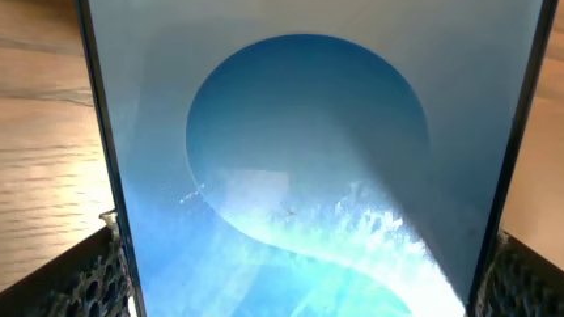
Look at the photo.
Operator: how far sideways is the phone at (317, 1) from the tool tip
Give it in centimeters. Use signs: + is right.
Robot: 0.2
Operator: The phone — depth? Give it in centimeters.
Robot: 6.5
